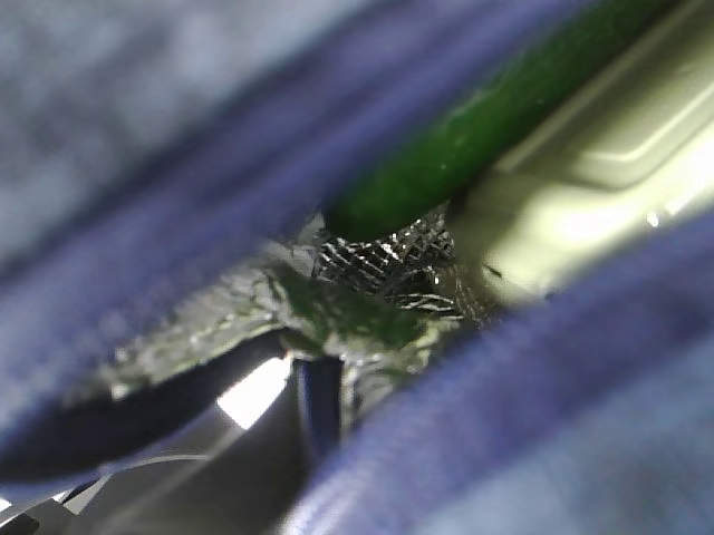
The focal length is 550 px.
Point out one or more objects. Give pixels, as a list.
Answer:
- green cucumber [480, 124]

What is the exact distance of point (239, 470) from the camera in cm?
7.0
